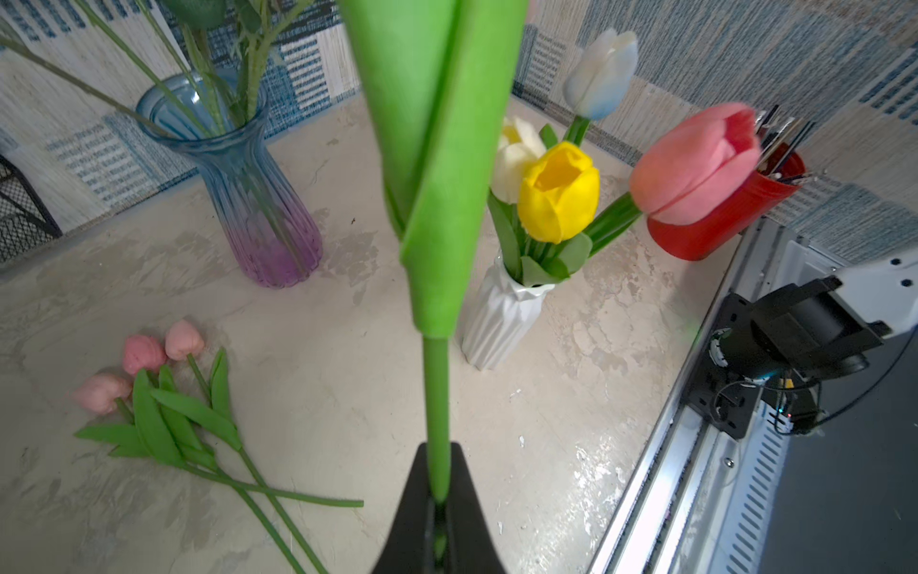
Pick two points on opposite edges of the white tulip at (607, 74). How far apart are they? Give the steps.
Physical size ≈ 3.2 cm
Opposite edges: (582, 58), (627, 87)
Size in pixels = sqrt((627 - 582)^2 + (87 - 58)^2) = 54 px
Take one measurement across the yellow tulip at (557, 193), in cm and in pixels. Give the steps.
Physical size ≈ 3.2 cm
Opposite edges: (532, 165), (586, 225)
Size in pixels = sqrt((586 - 532)^2 + (225 - 165)^2) = 81 px
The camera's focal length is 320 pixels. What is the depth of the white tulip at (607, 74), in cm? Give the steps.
Distance from the camera = focal length * physical size / size in pixels = 320 * 3.2 / 54 = 19.0 cm
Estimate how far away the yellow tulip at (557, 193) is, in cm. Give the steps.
Distance from the camera = focal length * physical size / size in pixels = 320 * 3.2 / 81 = 12.6 cm
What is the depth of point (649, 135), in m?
0.631
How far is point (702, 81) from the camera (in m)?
0.532
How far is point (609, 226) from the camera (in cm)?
16.5
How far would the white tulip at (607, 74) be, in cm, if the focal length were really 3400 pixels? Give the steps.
Distance from the camera = focal length * physical size / size in pixels = 3400 * 3.2 / 54 = 201.5 cm
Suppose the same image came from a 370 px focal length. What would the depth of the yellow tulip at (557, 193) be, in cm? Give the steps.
Distance from the camera = focal length * physical size / size in pixels = 370 * 3.2 / 81 = 14.6 cm
